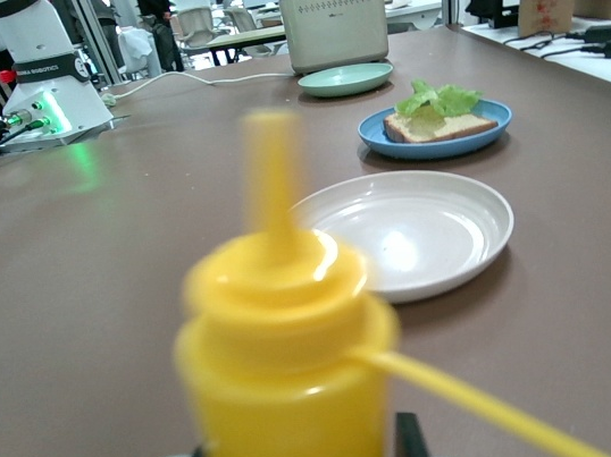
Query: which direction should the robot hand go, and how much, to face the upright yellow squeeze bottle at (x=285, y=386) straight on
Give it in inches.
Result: Left 0.2 inches, then up 1.5 inches
